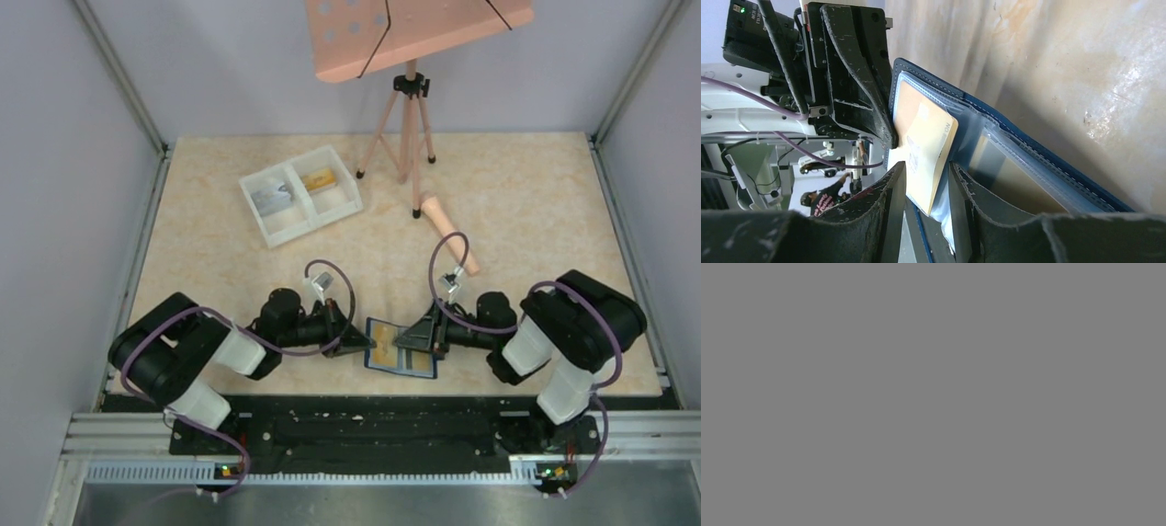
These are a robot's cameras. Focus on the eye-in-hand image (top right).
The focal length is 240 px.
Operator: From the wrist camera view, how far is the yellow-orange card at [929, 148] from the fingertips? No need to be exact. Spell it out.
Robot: Eleven millimetres
